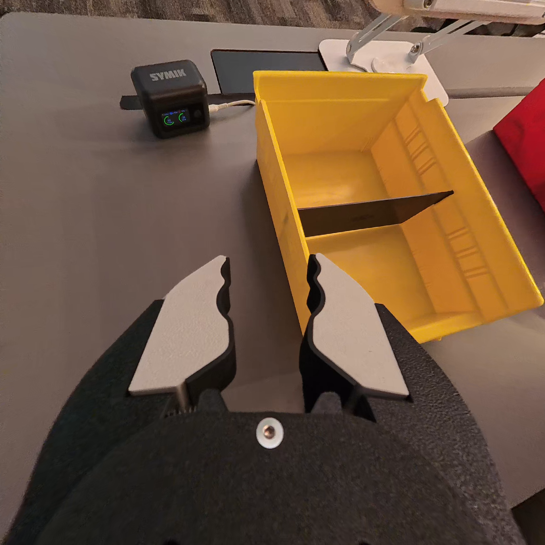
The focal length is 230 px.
The z-distance from the camera to the small black power block at (169, 96) is 10.1 inches.
Taking depth into account, the yellow bin at (339, 85) and the dark divider at (368, 217) are 5.8 inches apart.
The estimated depth of the yellow bin at (339, 85) from the camera is 10.0 inches.
